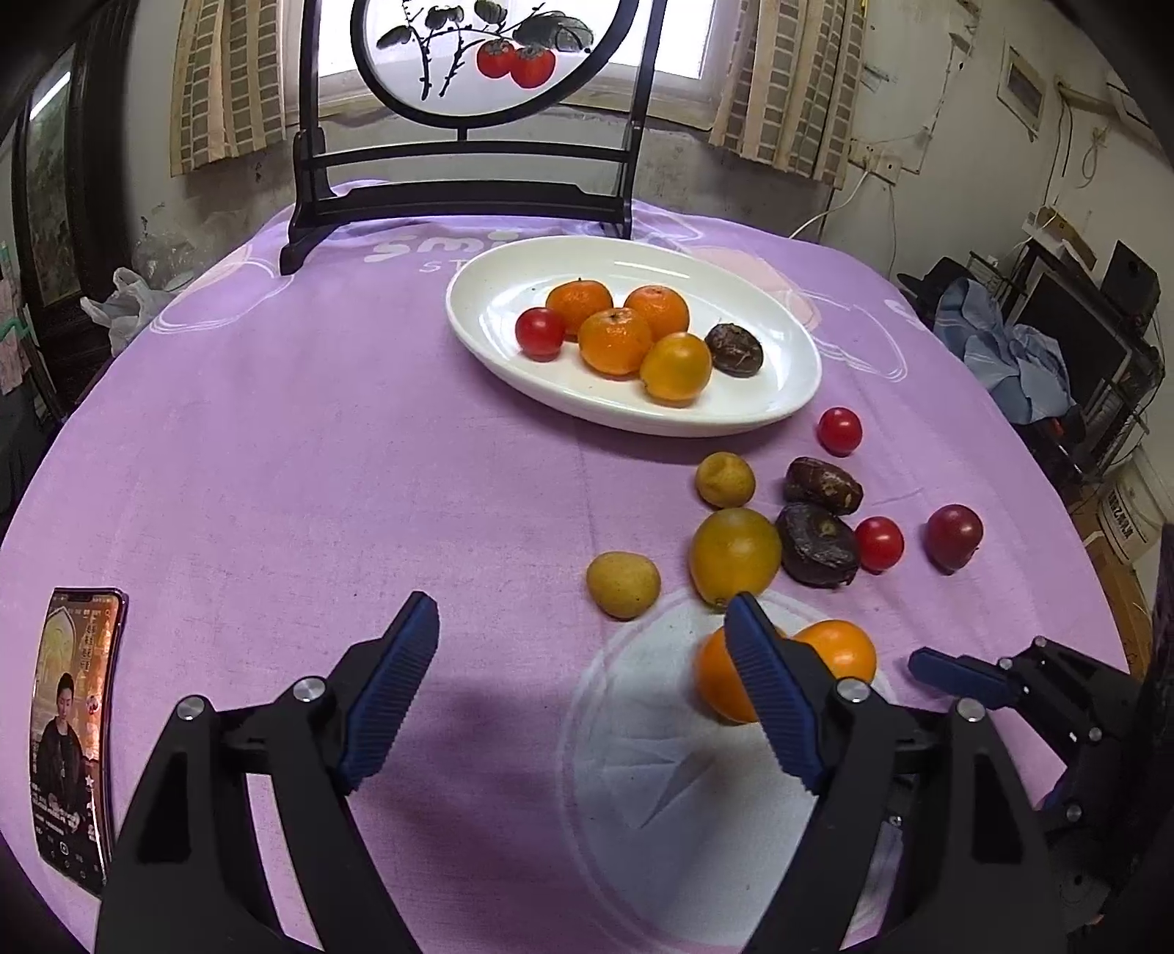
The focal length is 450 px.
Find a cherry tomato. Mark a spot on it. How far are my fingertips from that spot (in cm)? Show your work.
Where the fingertips would meet: pixel (579, 600), depth ~ 13.1 cm
Cherry tomato: pixel (540, 329), depth ~ 24.9 cm
Ahead = object depth - fingertip depth = 24.9 - 13.1 = 11.8 cm
Right of the fingertips ~ -2.3 cm
Down from the fingertips ~ -12.3 cm
Distance = sqrt(ahead**2 + right**2 + down**2) = sqrt(11.8**2 + (-2.3)**2 + (-12.3)**2) = 17.2 cm
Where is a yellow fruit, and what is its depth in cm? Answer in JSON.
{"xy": [735, 551], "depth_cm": 16.2}
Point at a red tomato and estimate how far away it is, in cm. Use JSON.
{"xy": [841, 432], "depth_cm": 24.8}
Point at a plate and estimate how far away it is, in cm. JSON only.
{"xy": [507, 279], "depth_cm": 31.6}
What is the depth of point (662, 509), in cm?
20.9
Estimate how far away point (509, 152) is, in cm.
35.3
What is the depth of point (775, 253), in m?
0.469
